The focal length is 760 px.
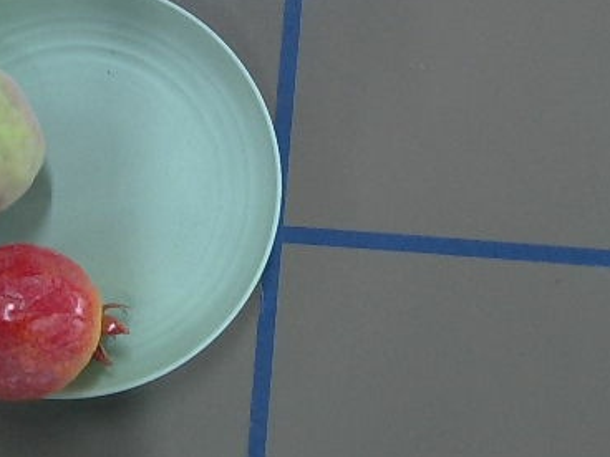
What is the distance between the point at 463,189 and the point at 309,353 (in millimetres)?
131

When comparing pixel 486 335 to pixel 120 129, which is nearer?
pixel 120 129

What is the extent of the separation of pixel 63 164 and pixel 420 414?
24.9cm

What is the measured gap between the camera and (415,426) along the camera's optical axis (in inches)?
17.74

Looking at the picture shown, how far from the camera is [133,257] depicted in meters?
0.428

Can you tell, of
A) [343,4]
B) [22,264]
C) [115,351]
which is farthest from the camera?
[343,4]

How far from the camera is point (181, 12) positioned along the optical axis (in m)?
0.412

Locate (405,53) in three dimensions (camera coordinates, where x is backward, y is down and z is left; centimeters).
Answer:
(-45.5, -10.3, -5.9)

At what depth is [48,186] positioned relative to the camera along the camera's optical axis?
0.422m

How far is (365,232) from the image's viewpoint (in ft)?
1.476

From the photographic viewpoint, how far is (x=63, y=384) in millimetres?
374

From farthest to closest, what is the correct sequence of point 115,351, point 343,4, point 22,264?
point 343,4 > point 115,351 > point 22,264

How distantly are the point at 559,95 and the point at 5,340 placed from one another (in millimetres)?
339

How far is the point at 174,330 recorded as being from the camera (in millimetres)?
418

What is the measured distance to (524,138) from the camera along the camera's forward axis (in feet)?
1.520

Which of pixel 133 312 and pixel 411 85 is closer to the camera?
pixel 133 312

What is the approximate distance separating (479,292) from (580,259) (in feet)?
0.206

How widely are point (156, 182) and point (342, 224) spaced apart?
0.110m

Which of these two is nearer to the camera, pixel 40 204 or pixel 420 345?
pixel 40 204

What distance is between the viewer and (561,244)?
46.4 centimetres

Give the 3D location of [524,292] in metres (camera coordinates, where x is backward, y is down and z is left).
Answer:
(-0.461, 0.037, -0.126)

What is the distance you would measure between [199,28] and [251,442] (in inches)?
9.23

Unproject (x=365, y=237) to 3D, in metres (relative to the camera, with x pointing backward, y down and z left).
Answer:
(-0.450, 0.005, -0.035)
